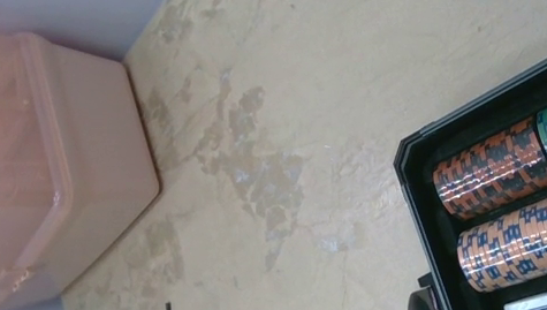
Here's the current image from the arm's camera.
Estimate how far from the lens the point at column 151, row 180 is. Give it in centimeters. I'd estimate 61.4cm.
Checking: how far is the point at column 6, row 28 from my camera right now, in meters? I'd estimate 0.609m.
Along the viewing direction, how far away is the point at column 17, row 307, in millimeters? I'd say 835mm.
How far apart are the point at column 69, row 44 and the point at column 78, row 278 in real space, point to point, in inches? 14.6in
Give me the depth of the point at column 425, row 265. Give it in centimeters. Looks like 34.6cm.
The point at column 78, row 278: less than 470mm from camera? No.
